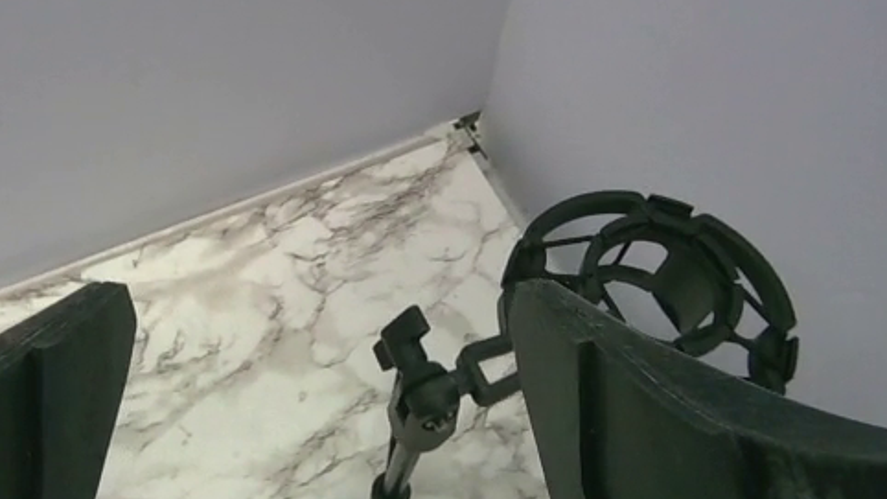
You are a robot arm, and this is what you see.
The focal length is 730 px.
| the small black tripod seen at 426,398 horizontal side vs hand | Right |
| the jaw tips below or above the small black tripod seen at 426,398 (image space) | Above |
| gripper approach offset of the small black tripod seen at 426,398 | 2.1 cm |
